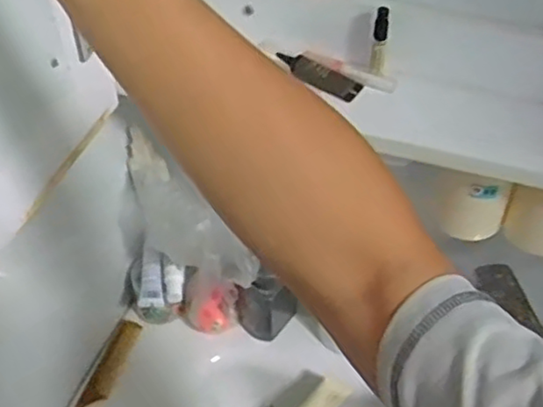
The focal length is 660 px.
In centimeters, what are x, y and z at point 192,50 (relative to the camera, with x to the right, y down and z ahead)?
(-3.3, -6.4, 27.5)

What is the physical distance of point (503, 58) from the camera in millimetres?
540

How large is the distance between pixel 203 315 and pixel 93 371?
13.6 cm

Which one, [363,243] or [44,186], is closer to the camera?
[363,243]

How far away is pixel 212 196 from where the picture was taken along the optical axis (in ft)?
1.022

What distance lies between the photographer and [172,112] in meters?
0.286

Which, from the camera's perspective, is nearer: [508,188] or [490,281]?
[508,188]

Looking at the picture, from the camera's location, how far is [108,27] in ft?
0.881

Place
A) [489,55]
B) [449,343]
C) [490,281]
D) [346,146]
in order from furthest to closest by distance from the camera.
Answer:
1. [490,281]
2. [489,55]
3. [346,146]
4. [449,343]

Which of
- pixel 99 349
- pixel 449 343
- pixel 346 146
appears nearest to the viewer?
pixel 449 343

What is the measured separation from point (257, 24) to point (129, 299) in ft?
1.241

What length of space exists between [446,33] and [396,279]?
1.056 ft

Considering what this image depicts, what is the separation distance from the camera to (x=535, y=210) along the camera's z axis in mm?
552

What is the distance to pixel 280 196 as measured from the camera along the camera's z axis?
0.297 metres

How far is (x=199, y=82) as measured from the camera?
0.917ft

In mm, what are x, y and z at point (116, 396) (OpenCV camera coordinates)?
(-176, 219, 760)

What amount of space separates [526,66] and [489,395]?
35.7cm

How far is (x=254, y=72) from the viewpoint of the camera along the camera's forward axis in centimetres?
28.8

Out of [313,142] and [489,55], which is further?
[489,55]

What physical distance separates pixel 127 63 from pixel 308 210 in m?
0.101

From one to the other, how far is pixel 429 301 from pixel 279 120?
104mm

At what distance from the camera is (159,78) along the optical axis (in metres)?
0.280

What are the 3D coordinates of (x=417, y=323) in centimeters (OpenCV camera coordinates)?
(6.2, 5.1, 27.8)
